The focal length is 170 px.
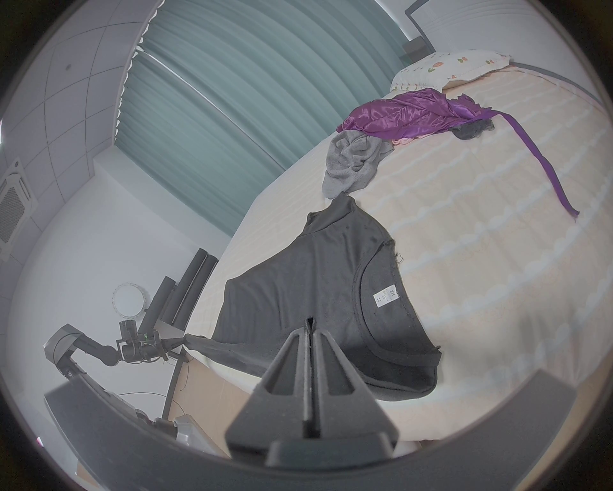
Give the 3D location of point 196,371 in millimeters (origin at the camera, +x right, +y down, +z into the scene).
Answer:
(-1194, 1365, 1315)

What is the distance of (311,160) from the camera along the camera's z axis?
96.0 cm

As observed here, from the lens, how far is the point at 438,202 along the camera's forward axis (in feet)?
0.695

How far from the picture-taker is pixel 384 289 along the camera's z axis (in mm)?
205

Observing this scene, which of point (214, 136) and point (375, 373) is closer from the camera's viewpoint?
point (375, 373)

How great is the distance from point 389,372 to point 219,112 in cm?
215.7

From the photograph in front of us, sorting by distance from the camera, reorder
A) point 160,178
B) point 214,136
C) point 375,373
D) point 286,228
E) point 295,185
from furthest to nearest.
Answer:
1. point 160,178
2. point 214,136
3. point 295,185
4. point 286,228
5. point 375,373

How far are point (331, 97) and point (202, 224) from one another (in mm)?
2499

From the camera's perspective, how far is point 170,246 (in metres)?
1.968

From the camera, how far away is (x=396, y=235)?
24.0cm

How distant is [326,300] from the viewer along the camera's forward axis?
259mm

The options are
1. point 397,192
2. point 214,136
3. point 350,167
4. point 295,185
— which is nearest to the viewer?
point 397,192

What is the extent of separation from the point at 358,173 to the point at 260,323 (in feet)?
1.354

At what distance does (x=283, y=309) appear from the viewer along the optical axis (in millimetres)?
318

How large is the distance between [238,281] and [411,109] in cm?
76.3

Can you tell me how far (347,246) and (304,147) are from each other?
159.7 centimetres

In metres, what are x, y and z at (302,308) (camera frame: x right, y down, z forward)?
(-0.006, 0.112, 0.285)

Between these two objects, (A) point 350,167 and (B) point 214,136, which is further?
(B) point 214,136

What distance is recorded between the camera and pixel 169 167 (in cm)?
177.9

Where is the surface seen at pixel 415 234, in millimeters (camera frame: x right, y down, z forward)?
(161, -16, 215)

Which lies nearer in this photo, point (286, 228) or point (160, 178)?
point (286, 228)

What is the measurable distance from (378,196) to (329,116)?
4.762ft

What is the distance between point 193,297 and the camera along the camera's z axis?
1907 millimetres
